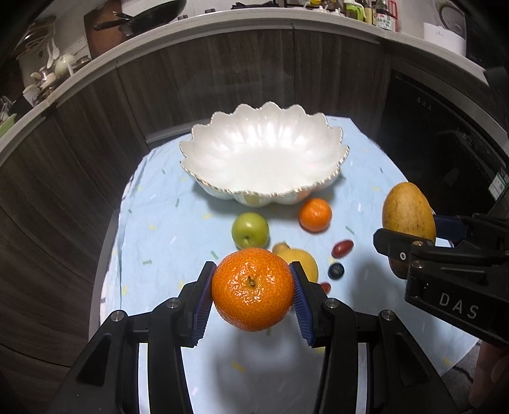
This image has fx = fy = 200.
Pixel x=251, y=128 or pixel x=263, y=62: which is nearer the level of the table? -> Pixel x=251, y=128
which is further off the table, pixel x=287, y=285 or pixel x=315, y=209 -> Pixel x=287, y=285
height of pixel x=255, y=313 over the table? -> Approx. 13 cm
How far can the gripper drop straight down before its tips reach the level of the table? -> Approx. 10 cm
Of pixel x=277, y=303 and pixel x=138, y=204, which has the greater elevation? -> Pixel x=277, y=303
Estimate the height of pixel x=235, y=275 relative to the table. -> Approx. 13 cm
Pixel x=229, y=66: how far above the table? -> Approx. 13 cm
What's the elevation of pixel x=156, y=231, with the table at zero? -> Approx. 0 cm
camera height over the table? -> Approx. 22 cm
